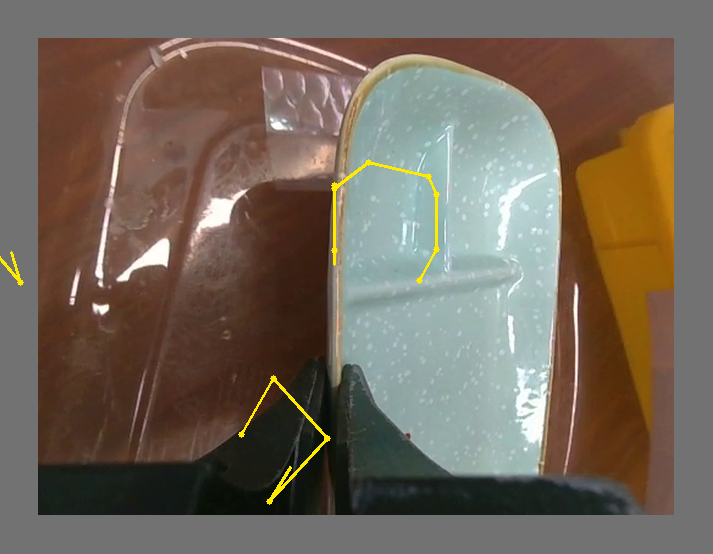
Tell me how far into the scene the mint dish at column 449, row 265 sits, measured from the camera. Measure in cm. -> In this image, the depth of the mint dish at column 449, row 265 is roughly 19.2 cm.
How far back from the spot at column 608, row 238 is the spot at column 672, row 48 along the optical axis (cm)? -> Relative to the camera, the spot at column 672, row 48 is deeper than the spot at column 608, row 238 by 5.1 cm.
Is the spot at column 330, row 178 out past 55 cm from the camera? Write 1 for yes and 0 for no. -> 0
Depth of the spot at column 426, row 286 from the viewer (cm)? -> Measured from the camera, the spot at column 426, row 286 is 18.4 cm away.
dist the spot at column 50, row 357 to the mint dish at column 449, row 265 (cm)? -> Between the spot at column 50, row 357 and the mint dish at column 449, row 265, the distance is 15.9 cm.
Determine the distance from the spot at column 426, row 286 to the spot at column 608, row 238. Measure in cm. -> The distance separating the spot at column 426, row 286 and the spot at column 608, row 238 is roughly 14.5 cm.
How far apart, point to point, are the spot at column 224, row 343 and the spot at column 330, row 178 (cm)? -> The segment joining the spot at column 224, row 343 and the spot at column 330, row 178 has a length of 8.9 cm.
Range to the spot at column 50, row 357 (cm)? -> Measured from the camera, the spot at column 50, row 357 is 18.1 cm away.
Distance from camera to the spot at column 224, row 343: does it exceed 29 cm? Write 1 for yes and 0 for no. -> 0
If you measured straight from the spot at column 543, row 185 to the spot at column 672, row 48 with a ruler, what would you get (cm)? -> The straight-line distance between the spot at column 543, row 185 and the spot at column 672, row 48 is 20.7 cm.
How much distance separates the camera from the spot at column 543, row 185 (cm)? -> The camera is separated from the spot at column 543, row 185 by 20.5 cm.
